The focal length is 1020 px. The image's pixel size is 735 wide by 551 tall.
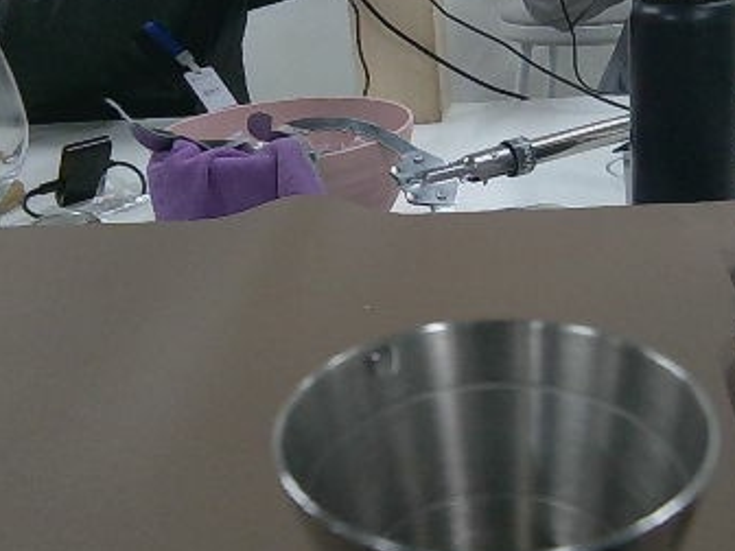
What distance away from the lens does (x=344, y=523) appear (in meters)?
0.128

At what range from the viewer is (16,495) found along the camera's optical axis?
0.322 m

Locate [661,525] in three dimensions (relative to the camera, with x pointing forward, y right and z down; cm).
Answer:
(10.1, 2.9, 2.5)

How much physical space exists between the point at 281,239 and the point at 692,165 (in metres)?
0.267

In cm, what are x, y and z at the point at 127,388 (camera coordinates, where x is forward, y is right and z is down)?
(38.0, -8.7, 4.1)

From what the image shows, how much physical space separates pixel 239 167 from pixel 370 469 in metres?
0.545

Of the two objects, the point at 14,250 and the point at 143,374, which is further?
the point at 14,250

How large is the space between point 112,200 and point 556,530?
32.94 inches

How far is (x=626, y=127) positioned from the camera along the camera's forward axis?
728mm

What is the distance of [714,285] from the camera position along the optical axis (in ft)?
1.335

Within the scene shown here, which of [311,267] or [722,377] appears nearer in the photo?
[722,377]

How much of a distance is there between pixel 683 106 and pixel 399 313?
0.281 metres

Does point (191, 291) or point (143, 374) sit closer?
point (143, 374)

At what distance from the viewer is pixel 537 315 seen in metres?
0.397

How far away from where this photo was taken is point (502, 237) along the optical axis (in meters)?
0.479

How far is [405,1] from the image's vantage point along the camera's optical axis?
1067mm

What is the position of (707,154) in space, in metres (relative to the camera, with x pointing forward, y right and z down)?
(0.606, 0.207, -0.074)

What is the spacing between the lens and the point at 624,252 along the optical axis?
447mm

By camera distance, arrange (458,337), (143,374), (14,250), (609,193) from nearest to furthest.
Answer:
(458,337) → (143,374) → (14,250) → (609,193)

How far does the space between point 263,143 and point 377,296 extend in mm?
282

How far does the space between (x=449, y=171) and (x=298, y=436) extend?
0.564m

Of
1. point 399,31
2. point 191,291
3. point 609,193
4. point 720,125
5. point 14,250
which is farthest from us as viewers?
point 399,31

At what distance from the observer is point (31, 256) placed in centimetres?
52.1
